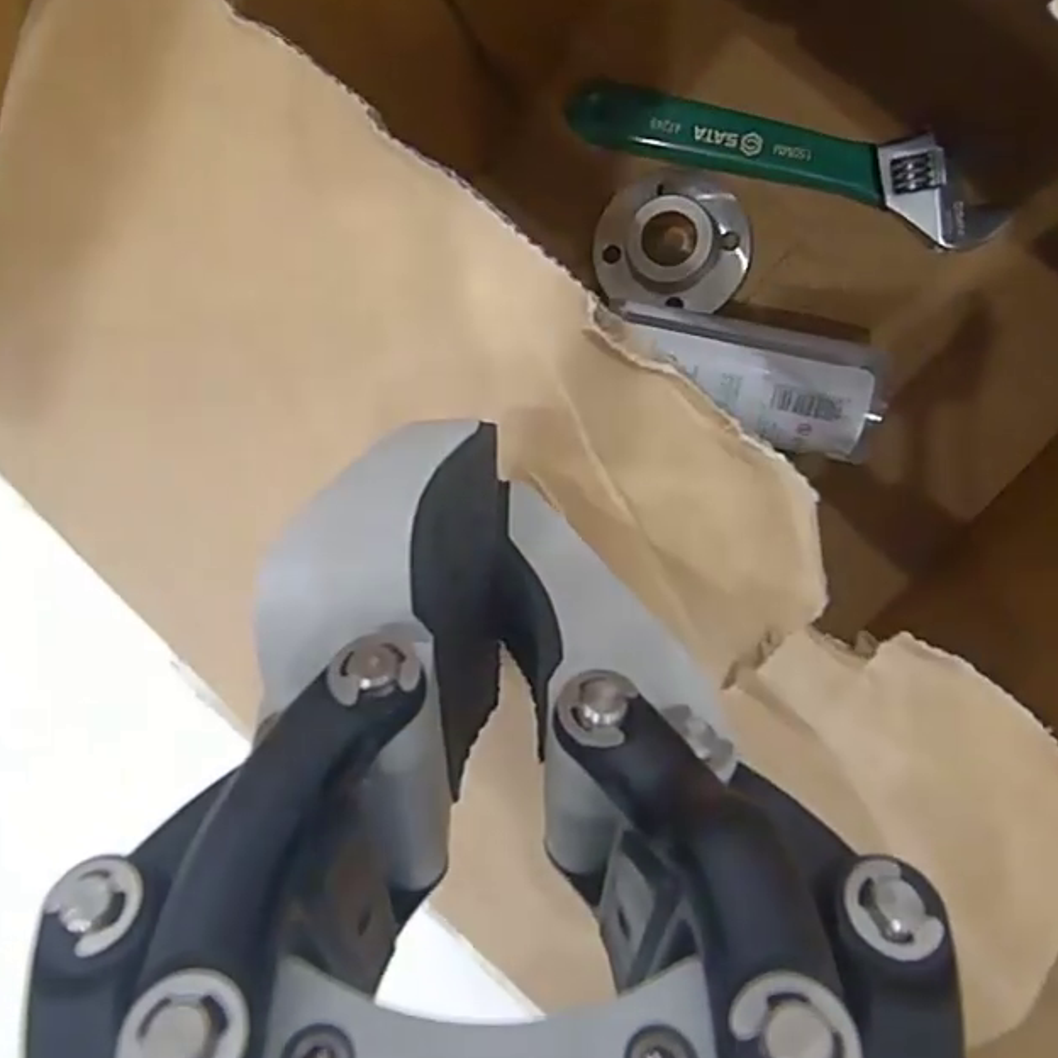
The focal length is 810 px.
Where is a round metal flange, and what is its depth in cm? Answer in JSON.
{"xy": [673, 241], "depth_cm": 29.3}
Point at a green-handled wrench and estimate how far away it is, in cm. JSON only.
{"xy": [907, 178], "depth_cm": 27.4}
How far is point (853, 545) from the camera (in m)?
0.290
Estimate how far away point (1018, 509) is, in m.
0.256
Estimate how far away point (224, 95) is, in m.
0.142
